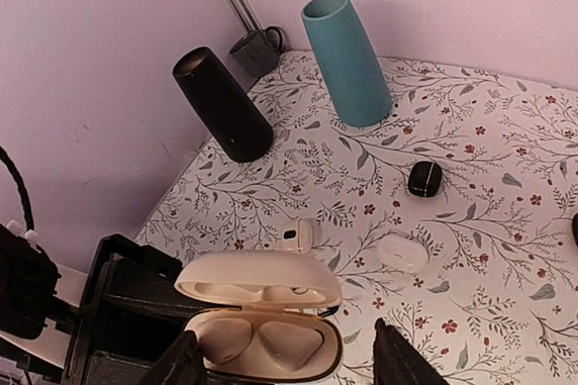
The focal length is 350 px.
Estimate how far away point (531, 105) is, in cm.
44.4
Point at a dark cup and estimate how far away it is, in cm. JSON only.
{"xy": [254, 52], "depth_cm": 75.8}
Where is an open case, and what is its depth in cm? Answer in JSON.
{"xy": [263, 343], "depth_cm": 9.2}
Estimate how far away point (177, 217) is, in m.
0.625
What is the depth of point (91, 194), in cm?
61.5
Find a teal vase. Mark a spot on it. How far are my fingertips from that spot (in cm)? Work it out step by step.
Where the fingertips would meet: pixel (287, 345), depth ≈ 9.3 cm
Teal vase: pixel (348, 61), depth ≈ 46.4 cm
Ahead = object depth − fingertip depth = 46.4 − 9.3 = 37.1 cm
Right of the fingertips ≈ 9.0 cm
Down from the fingertips ≈ -20.4 cm
Straight-line distance = √(ahead² + right² + down²) = √(37.1² + 9.0² + (-20.4)²) = 43.3 cm
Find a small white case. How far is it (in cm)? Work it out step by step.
Position in the image: (402, 252)
Edges: (396, 270), (407, 238)
Span in the image = √((407 − 396)² + (270 − 238)²) = 34 px
True span ≈ 4.1 cm
Depth = focal length × true span ÷ span in the image = 350 × 4.1 ÷ 34 = 42.2 cm
